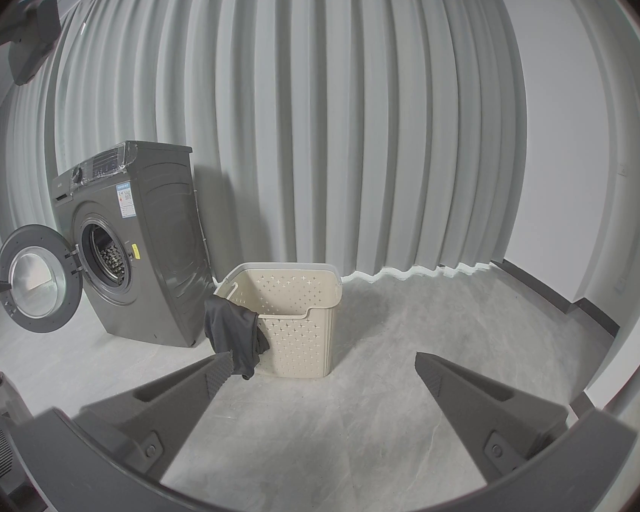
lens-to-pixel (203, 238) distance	92.5 centimeters
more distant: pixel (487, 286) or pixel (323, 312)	Pixel (487, 286)
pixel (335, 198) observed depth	109.7 centimeters
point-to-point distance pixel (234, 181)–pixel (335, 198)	56.8 centimeters
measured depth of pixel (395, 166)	105.0 centimeters
